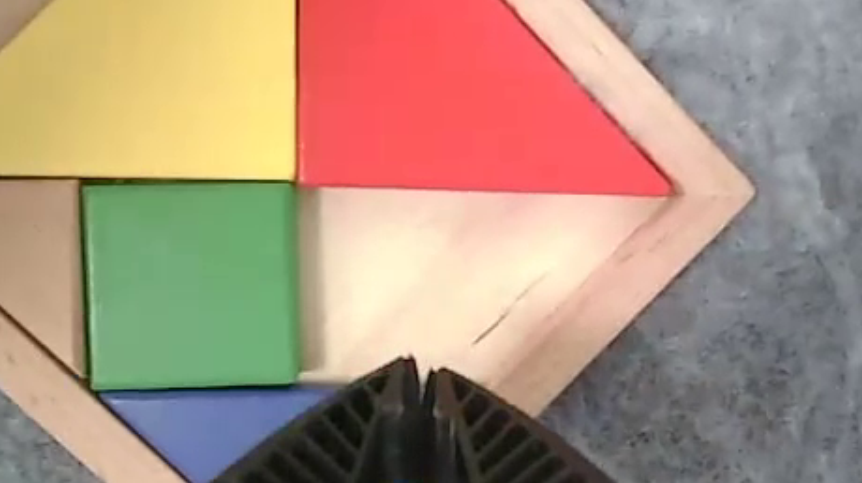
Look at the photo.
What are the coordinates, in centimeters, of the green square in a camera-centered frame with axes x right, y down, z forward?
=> (-4.8, 0.3, 15.3)
